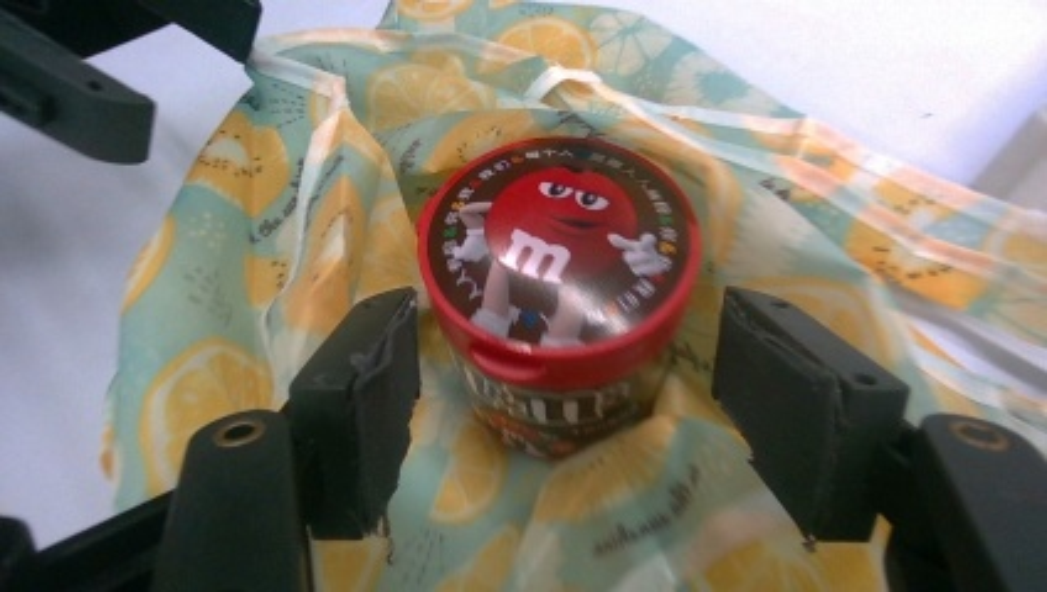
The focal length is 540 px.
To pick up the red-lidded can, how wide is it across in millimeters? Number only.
60
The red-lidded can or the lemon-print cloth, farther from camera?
lemon-print cloth
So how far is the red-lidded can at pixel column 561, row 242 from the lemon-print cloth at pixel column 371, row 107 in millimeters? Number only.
120
